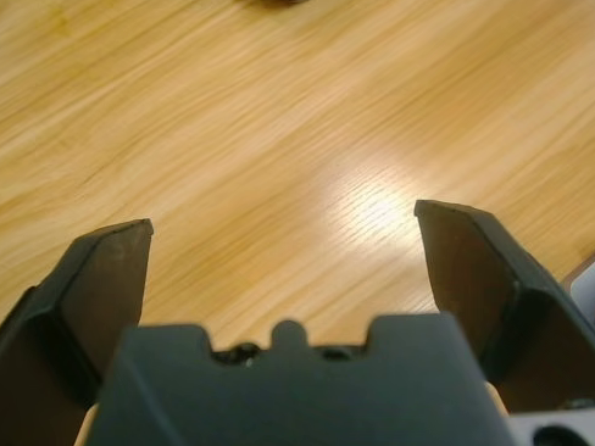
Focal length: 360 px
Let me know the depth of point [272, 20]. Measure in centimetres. 26.4 cm
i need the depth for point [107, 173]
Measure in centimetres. 23.6 cm
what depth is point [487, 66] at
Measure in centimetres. 29.2 cm
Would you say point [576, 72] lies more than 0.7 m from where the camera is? No
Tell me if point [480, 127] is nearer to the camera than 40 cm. Yes
